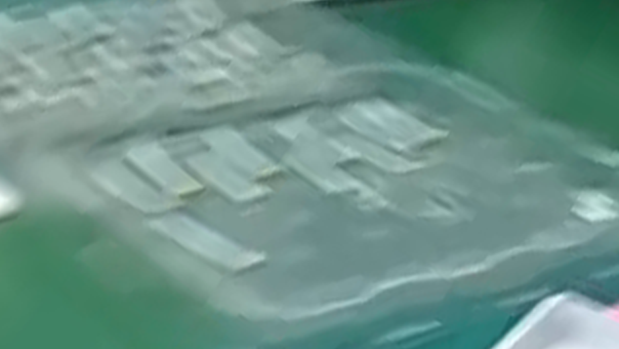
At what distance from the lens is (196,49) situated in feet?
3.113

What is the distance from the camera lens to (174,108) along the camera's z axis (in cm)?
84.1

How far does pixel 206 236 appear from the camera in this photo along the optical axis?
0.696m

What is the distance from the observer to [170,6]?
1.012 metres

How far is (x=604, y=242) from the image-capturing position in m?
0.707

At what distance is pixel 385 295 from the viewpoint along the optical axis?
609 mm

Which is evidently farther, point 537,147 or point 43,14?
point 43,14

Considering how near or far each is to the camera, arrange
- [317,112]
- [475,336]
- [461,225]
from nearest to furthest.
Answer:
[475,336] < [461,225] < [317,112]

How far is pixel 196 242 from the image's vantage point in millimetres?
689

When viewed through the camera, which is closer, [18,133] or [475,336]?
[475,336]

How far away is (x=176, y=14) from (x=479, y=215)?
0.323 metres

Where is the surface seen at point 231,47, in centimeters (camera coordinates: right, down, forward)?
(-5.1, -8.4, 94.6)

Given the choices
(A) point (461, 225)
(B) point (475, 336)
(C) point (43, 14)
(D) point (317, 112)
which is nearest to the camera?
(B) point (475, 336)

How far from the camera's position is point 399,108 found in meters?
0.873

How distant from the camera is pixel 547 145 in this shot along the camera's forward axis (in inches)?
31.57

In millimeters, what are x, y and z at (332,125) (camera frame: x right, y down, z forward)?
(14, -29, 847)

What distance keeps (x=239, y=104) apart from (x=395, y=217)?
149 millimetres

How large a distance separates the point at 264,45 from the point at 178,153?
19.1 centimetres

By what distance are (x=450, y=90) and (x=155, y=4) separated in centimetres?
24.7

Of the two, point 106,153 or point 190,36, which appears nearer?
point 106,153

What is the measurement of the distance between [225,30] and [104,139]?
0.215 metres

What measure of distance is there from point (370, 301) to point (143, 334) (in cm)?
10.2

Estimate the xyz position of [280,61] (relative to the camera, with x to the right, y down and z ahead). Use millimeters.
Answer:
(-19, -74, 933)
